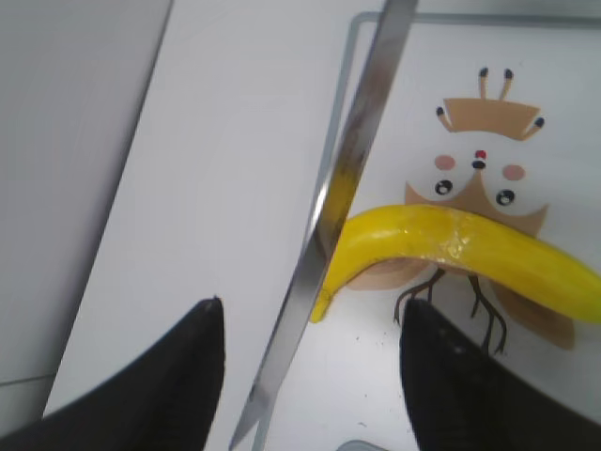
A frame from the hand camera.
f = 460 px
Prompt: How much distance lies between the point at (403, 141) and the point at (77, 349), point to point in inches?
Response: 12.5 inches

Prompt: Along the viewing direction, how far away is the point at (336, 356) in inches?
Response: 12.5 inches

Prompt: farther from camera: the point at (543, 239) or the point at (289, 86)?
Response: the point at (289, 86)

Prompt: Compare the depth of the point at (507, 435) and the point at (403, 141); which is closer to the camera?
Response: the point at (507, 435)

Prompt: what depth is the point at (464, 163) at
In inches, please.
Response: 12.3 inches

